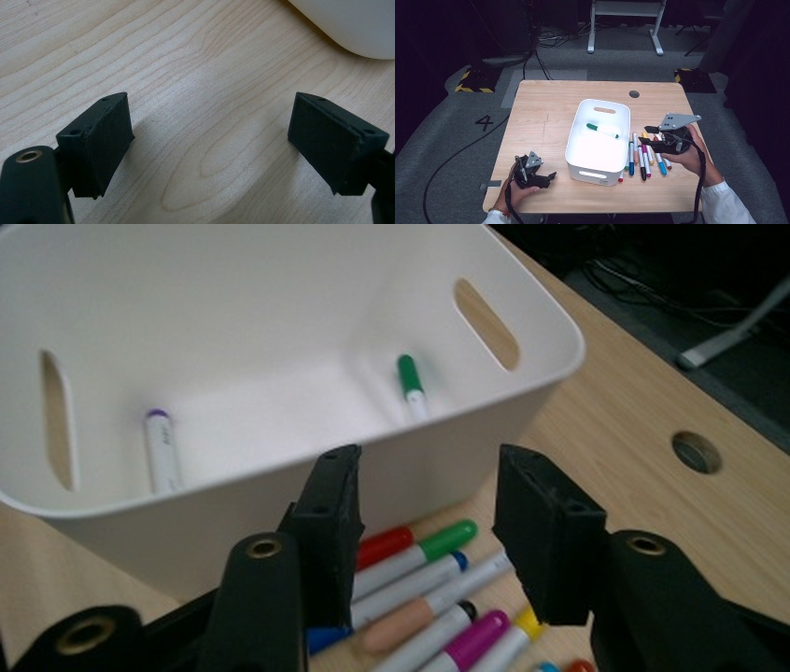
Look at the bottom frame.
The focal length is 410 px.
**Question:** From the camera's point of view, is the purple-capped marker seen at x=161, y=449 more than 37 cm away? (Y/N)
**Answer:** N

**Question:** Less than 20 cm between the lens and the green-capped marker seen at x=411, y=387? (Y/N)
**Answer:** N

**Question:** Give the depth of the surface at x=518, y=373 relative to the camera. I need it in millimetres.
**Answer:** approx. 259 mm

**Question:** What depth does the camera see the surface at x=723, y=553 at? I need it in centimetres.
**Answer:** approx. 32.3 cm

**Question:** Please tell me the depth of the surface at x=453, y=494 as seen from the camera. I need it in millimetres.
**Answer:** approx. 279 mm

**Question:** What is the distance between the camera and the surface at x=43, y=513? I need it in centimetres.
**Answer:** approx. 12.0 cm

